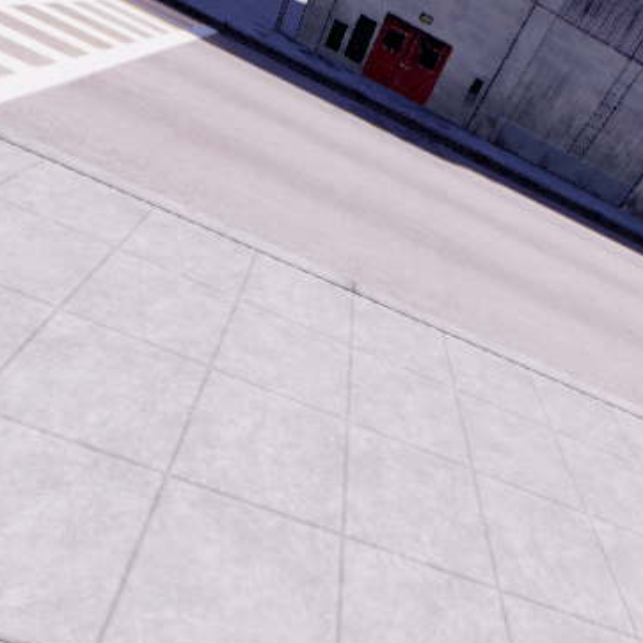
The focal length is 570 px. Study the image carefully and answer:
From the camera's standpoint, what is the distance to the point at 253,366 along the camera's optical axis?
493 cm

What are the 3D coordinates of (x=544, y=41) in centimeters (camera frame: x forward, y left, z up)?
(2389, -882, 1091)

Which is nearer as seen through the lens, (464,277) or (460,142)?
(464,277)

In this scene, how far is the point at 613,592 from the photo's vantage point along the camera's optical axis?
175 inches

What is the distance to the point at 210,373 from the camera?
461cm

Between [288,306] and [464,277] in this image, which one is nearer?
[288,306]

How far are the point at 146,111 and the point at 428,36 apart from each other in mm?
17540

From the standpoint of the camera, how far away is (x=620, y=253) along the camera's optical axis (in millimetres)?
18984

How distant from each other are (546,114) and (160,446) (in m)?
25.6

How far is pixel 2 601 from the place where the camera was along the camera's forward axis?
2.56m

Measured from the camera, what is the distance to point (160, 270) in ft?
18.3

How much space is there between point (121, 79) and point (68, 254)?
718cm

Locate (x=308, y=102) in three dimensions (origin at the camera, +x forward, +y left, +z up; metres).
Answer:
(16.84, 0.37, 6.09)

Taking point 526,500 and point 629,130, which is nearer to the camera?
point 526,500

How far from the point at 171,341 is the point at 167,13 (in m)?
17.1

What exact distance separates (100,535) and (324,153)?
11114mm

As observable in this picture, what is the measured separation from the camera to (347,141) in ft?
49.1

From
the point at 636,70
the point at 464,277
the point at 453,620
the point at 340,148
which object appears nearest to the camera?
the point at 453,620

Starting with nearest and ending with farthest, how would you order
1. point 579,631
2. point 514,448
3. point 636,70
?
1. point 579,631
2. point 514,448
3. point 636,70

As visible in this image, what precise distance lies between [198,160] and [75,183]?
321 centimetres

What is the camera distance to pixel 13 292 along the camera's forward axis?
443 cm

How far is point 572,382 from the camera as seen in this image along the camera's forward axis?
760 centimetres

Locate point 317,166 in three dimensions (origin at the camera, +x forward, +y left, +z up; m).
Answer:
(11.93, 0.09, 3.08)
